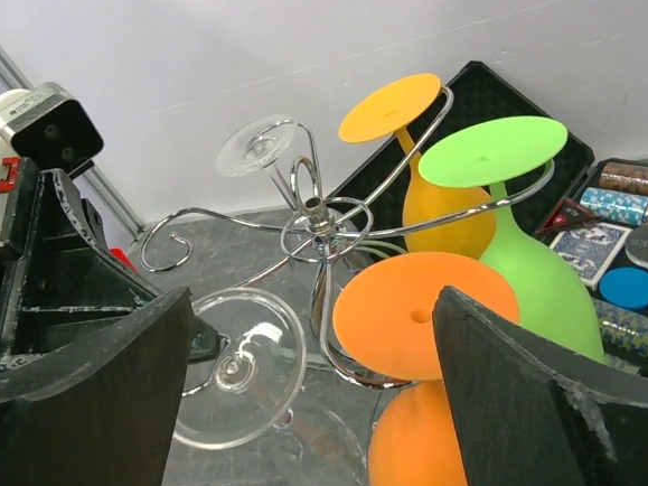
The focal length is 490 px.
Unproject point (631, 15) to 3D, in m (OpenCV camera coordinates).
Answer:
(0.369, -0.273, 0.579)

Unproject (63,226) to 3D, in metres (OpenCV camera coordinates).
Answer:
(-0.123, -0.008, 0.224)

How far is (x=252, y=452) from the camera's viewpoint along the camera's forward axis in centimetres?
56.9

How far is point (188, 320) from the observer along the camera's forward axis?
0.142m

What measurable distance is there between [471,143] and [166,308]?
0.205 metres

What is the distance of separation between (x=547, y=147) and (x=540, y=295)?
81mm

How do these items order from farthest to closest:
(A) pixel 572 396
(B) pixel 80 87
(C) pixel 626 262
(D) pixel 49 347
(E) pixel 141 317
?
(B) pixel 80 87 → (C) pixel 626 262 → (D) pixel 49 347 → (E) pixel 141 317 → (A) pixel 572 396

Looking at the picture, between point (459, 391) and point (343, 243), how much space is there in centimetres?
16.5

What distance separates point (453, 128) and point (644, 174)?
22.4 cm

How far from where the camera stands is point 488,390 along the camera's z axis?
102mm

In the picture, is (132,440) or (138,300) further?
(138,300)

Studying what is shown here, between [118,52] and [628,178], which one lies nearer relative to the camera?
[628,178]

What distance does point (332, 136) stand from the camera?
81.5 cm

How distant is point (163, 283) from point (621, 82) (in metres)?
0.789

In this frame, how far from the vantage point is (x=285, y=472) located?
0.535 meters

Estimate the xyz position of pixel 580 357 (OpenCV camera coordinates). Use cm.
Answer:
(4.8, 2.2, 9.1)

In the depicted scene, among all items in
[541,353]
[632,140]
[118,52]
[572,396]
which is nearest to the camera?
[572,396]

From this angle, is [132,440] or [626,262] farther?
[626,262]

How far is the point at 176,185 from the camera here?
3.287 ft

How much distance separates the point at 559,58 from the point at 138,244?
33.73 inches

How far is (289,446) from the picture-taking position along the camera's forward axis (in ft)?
1.829

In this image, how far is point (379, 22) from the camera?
0.664m

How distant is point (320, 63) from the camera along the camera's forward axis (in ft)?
2.388
